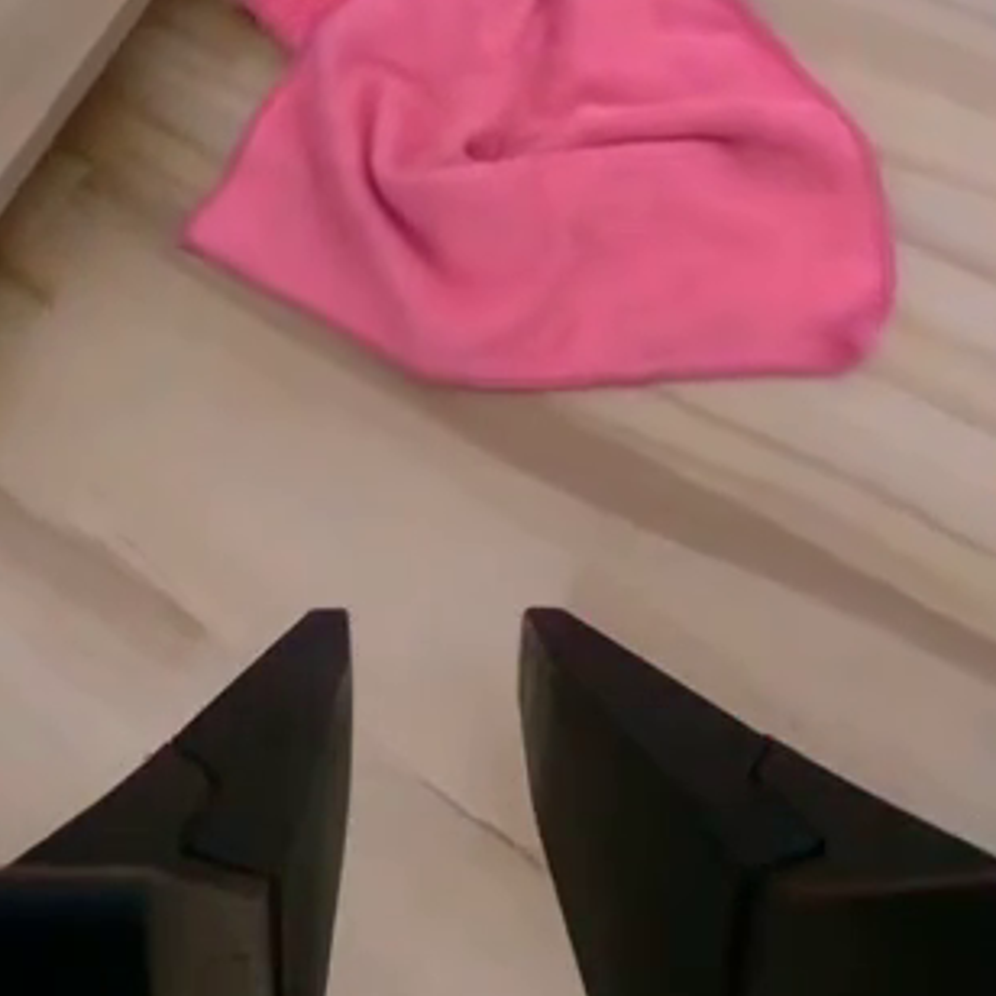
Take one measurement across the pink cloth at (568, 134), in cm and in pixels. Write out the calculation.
Physical size ≈ 23.4 cm
Opposite edges: (250, 134), (858, 134)
Size in pixels = 858 - 250 = 608 px
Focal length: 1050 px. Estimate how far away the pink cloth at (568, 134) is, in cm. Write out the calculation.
Distance from the camera = focal length × physical size / size in pixels = 1050 × 23.4 / 608 = 40.4 cm
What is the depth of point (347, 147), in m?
0.409
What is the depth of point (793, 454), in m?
0.369
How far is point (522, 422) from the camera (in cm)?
39.1
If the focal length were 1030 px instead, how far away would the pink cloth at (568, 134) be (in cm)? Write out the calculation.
Distance from the camera = focal length × physical size / size in pixels = 1030 × 23.4 / 608 = 39.6 cm
